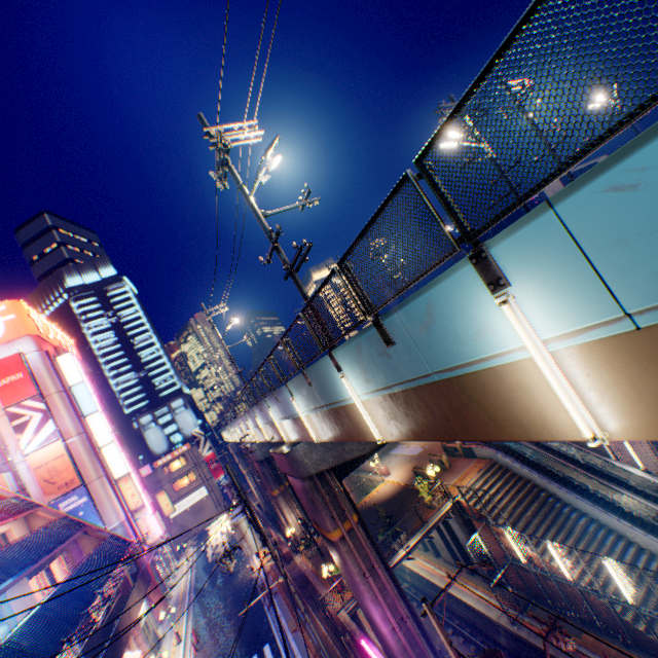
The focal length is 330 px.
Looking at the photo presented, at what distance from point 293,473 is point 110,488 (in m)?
25.6

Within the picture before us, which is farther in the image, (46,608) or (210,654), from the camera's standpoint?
(210,654)

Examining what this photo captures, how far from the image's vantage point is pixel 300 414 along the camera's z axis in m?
12.6

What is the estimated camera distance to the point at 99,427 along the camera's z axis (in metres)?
32.8

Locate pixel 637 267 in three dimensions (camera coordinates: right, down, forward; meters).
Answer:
(2.57, -0.51, 2.74)

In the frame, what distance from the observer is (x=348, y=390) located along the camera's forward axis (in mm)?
8406

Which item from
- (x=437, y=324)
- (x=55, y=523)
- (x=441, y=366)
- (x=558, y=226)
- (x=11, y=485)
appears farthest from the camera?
(x=11, y=485)

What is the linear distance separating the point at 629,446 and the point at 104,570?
32929 millimetres

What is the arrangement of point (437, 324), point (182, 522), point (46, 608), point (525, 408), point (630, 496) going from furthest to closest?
point (182, 522)
point (630, 496)
point (46, 608)
point (437, 324)
point (525, 408)

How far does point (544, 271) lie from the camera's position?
11.0 ft

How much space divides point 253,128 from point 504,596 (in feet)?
92.8

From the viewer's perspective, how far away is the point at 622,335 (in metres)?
3.07

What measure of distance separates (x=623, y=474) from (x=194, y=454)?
5493 cm

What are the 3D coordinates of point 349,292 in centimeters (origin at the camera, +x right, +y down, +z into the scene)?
(38, -68, 616)

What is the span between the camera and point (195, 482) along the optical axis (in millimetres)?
54312

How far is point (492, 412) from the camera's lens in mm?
4781

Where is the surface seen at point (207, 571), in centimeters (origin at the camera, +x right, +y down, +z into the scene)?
(-1265, 2514, 3416)

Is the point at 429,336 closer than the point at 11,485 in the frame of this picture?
Yes

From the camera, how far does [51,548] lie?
65.3 ft

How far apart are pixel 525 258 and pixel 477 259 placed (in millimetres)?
532

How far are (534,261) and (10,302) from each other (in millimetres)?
43654

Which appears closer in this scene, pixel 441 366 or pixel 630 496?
pixel 441 366

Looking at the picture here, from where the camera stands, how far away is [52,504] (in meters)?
27.9
